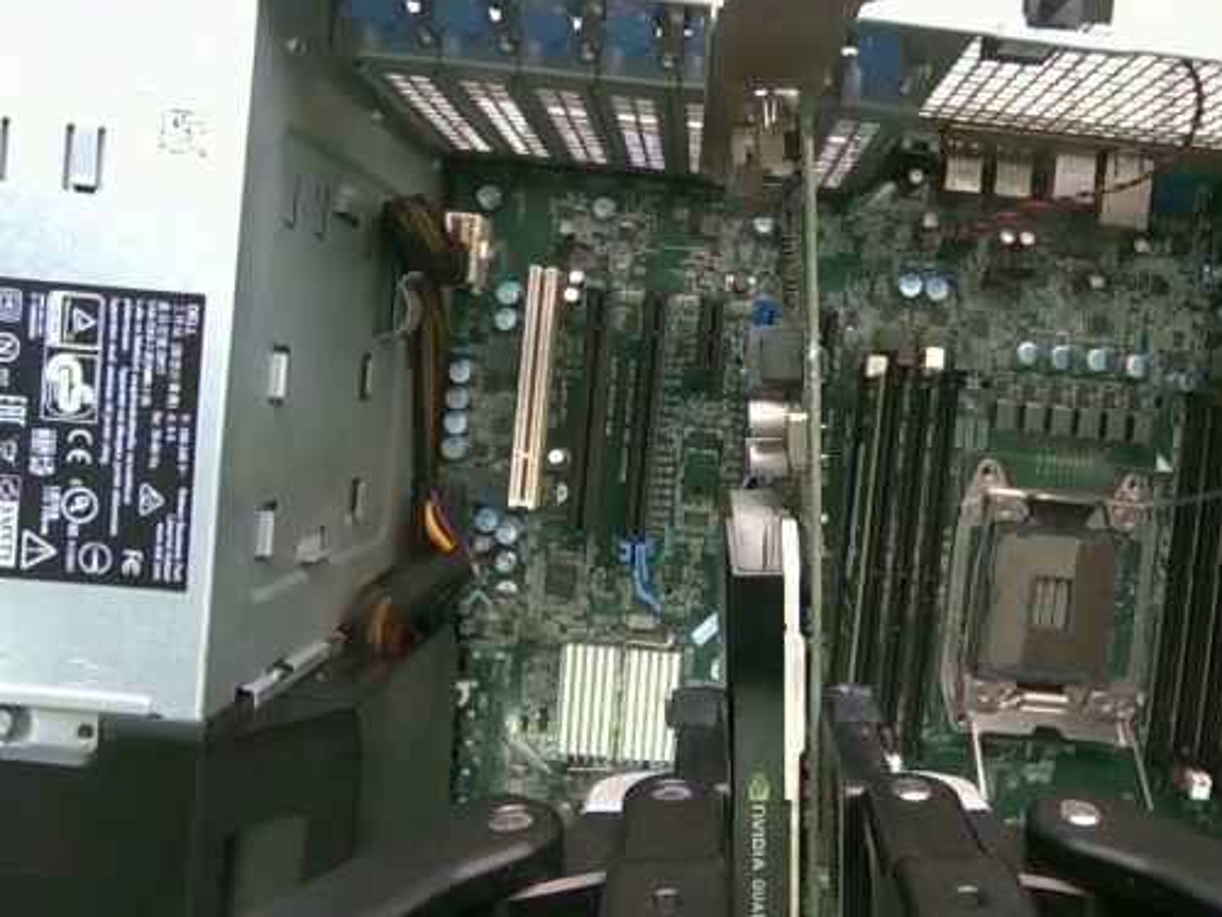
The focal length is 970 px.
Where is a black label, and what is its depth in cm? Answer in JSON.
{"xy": [84, 372], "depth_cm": 20.3}
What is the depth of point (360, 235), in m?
0.28
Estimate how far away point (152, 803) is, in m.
0.21
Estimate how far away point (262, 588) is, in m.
0.23
